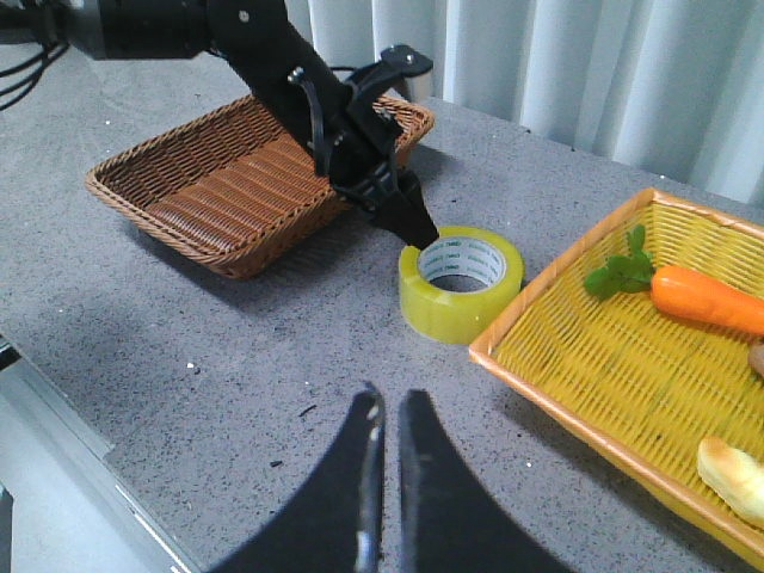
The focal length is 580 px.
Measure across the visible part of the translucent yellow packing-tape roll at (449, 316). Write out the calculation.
Physical span ≈ 11.7 cm
Edge pixels: (411, 323), (495, 234)
Span in the image = √((495 − 411)² + (323 − 234)²) = 122 px
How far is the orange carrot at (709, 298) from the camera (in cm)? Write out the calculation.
Physical span ≈ 3.7 cm
Edge pixels: (704, 321), (714, 278)
Span in the image = √((714 − 704)² + (321 − 278)²) = 44 px
Distance = focal length × physical span / span in the image = 580 × 3.7 / 44 = 48.8 cm
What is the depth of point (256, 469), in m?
0.429
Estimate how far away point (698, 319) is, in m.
0.495
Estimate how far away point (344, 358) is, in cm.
50.4
